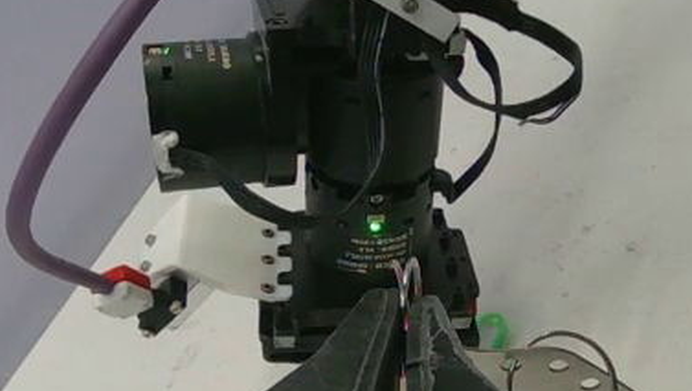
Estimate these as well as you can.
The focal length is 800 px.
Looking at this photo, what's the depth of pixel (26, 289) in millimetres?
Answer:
773 millimetres.
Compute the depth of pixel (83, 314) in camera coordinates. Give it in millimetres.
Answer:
723 millimetres.
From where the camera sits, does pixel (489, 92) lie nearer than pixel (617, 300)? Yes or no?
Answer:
No.
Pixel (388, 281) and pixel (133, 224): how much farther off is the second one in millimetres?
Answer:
447 millimetres.
